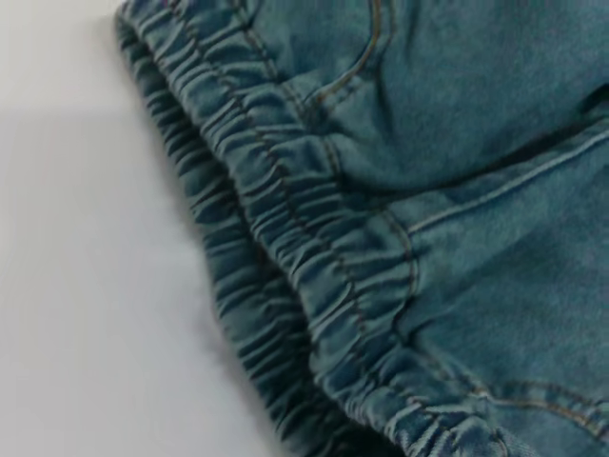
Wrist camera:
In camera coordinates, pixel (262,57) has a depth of 239 millimeters.
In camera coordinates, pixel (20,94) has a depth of 223 millimeters.
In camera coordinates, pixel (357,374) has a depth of 216 millimeters.
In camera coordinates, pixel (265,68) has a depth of 239 millimeters.
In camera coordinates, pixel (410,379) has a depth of 219 millimeters.
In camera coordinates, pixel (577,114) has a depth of 270 millimeters.
